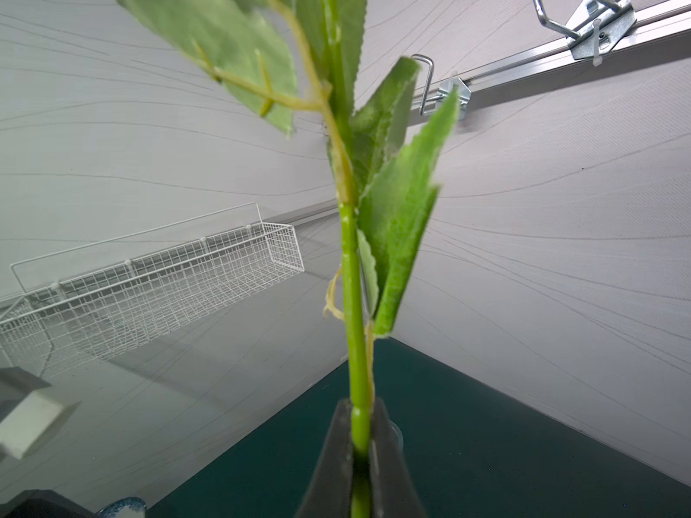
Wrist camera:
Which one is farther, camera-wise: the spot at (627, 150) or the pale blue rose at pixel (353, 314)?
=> The spot at (627, 150).
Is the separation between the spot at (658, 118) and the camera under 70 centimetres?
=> Yes.
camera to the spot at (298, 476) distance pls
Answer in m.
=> 0.539 metres.
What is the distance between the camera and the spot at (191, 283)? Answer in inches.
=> 22.5 inches.
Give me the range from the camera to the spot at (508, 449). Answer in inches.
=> 19.6 inches.
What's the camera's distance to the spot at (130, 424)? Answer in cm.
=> 54.8 centimetres.
